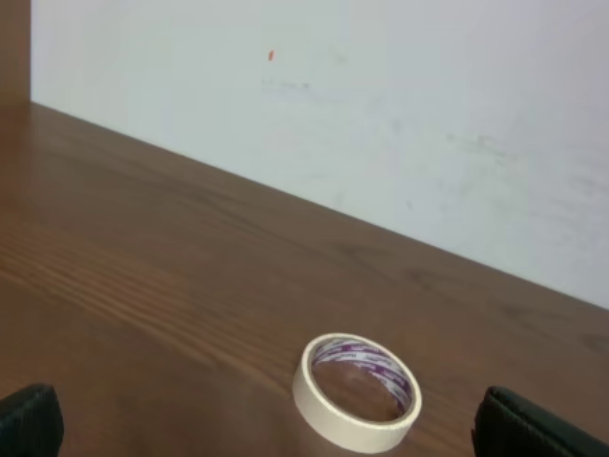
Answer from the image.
(1) Find the distance between the white tape roll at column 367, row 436 and the camera.
1. 69mm 2. 34mm 3. 143mm 4. 294mm
Solution: 4.
(2) I'm the arm. In my wrist camera, how far is the white tape roll above or below where I'm pointing?
1. up: 167mm 2. down: 167mm
Solution: 2.
(3) so is the white tape roll left of the tool tip or what
1. No 2. Yes
Solution: 1.
